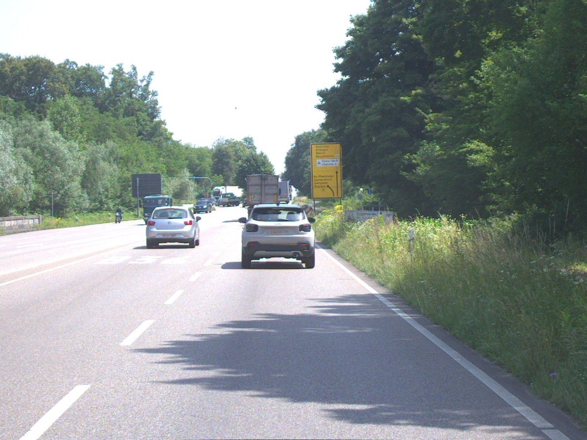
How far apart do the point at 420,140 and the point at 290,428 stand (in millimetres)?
70017

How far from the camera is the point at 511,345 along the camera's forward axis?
11885mm

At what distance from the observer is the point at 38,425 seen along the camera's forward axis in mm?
8952

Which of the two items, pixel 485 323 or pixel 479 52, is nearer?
pixel 485 323

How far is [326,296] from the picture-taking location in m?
21.8

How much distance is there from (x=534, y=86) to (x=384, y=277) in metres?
14.4

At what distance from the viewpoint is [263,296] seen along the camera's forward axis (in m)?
21.4

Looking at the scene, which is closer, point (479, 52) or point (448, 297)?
point (448, 297)

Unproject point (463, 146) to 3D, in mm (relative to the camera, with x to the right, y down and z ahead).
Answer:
(8555, -3642, 63216)

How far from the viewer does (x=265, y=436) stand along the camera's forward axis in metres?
8.44

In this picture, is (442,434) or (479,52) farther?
(479,52)

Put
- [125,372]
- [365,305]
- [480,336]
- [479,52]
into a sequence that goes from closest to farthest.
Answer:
[125,372] < [480,336] < [365,305] < [479,52]

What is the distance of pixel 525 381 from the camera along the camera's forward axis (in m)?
10.8

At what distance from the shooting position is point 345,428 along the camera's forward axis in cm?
881

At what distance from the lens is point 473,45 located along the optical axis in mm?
48557

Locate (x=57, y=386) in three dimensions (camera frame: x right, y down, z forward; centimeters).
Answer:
(-206, 144, 1095)

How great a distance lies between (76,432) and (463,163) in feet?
183

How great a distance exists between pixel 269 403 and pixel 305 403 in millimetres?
286

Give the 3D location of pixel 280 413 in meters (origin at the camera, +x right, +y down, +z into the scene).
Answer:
(-0.10, 1.43, 9.35)

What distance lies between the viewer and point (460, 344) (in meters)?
14.1

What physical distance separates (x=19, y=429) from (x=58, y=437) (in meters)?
0.49

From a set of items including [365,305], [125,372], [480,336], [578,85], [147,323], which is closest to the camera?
[125,372]

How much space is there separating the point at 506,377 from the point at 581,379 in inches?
76.2
